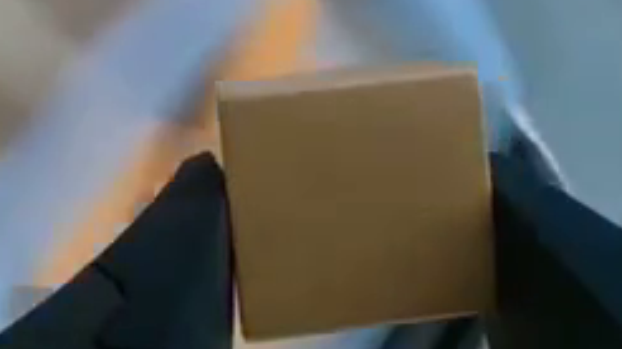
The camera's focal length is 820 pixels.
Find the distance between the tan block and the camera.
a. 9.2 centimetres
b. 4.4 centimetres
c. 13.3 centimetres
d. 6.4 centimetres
a
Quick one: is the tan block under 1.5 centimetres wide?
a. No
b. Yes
a
